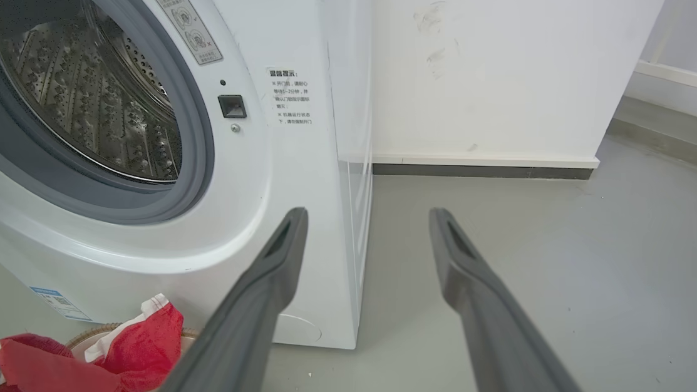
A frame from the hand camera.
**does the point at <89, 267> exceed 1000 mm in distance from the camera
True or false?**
false

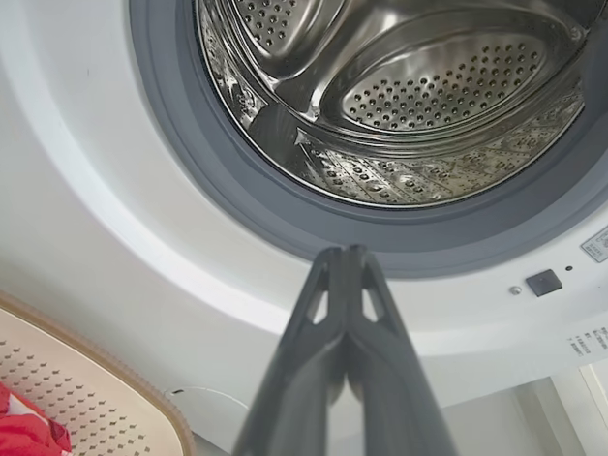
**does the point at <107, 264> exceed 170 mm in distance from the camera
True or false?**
true

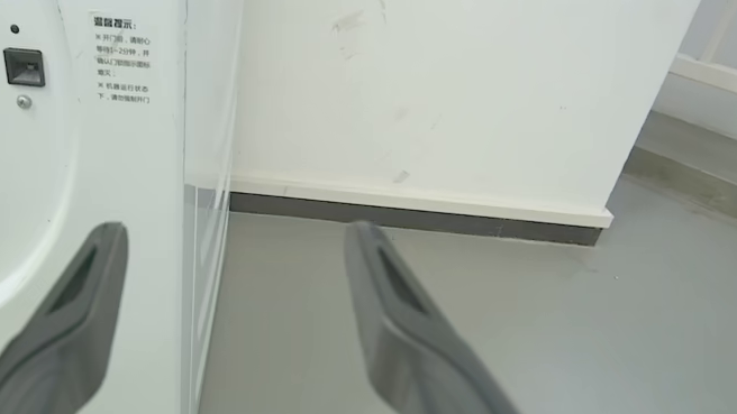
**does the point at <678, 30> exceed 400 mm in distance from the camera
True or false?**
true

